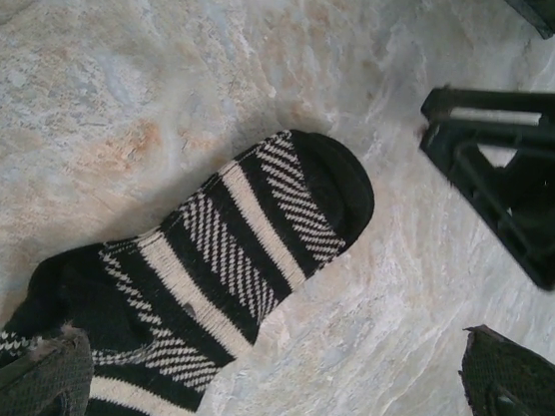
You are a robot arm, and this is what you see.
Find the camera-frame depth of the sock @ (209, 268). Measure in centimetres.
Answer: 17.3 cm, roughly.
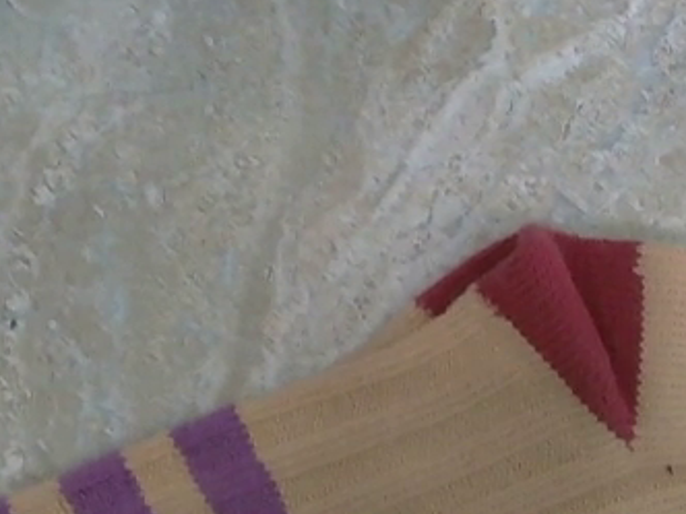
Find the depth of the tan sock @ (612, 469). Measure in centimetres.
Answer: 15.5 cm, roughly.
